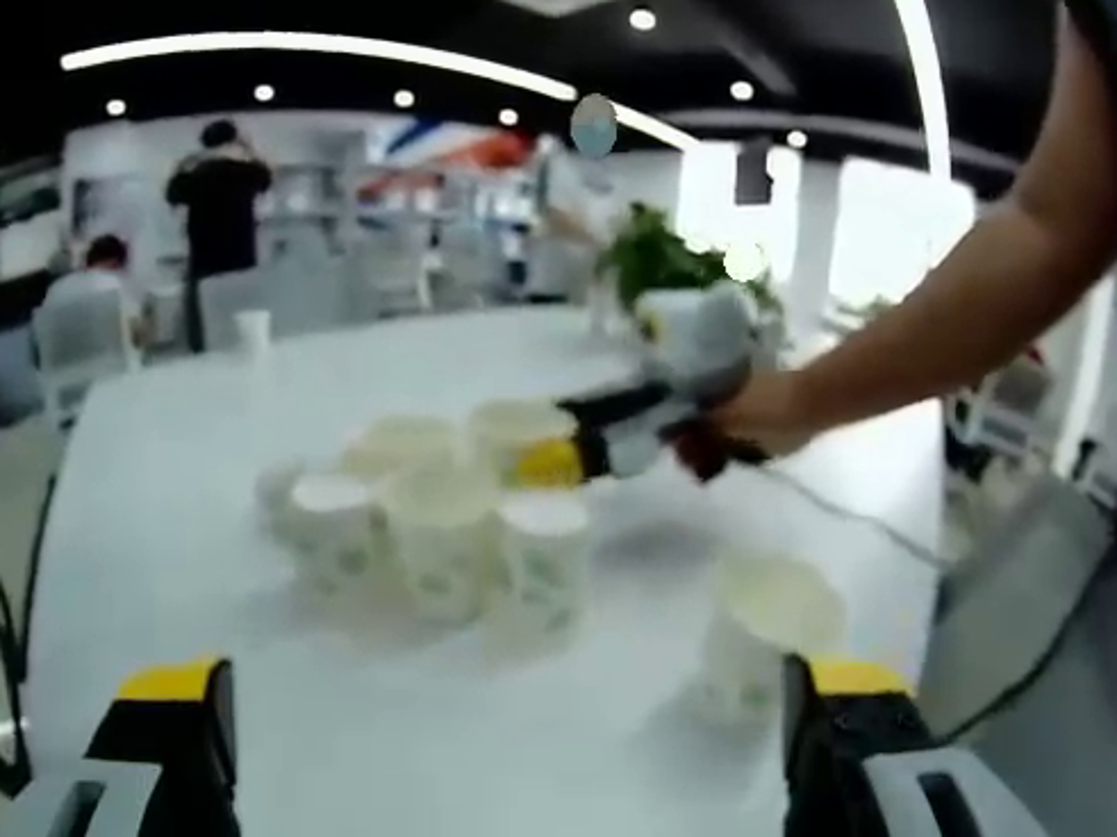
Question: How wide is the paper cup at (544, 524) where the fingers would close on it? Tell me briefly.
Answer: Probably around 4.7 cm.

Question: what is distance of the paper cup at (544, 524) to the camera
Tell me briefly.
Answer: Its depth is about 26.4 cm.

